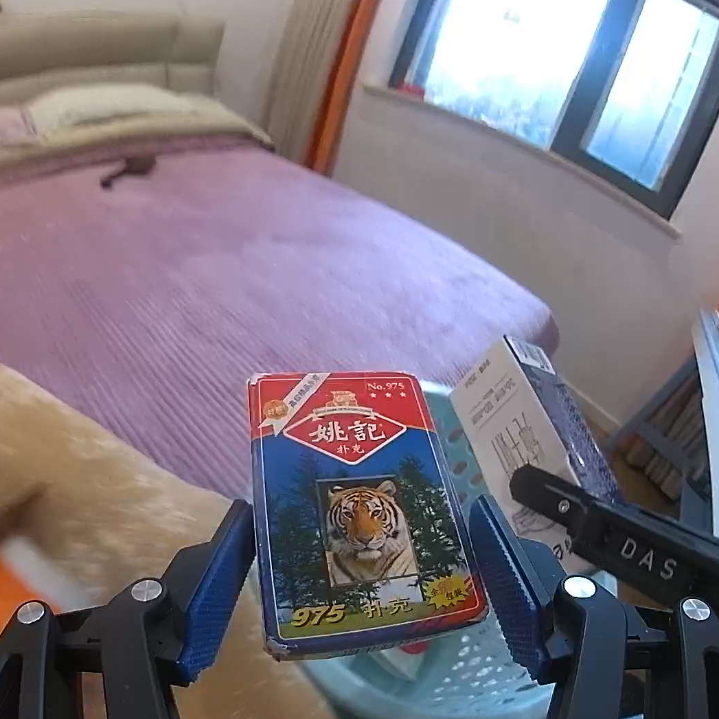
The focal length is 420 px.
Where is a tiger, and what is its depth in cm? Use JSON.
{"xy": [367, 527], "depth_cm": 10.7}
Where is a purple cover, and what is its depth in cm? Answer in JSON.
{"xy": [142, 300], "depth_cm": 58.4}
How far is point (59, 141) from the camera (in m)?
0.882
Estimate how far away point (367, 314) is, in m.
0.734
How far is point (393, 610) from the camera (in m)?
0.094
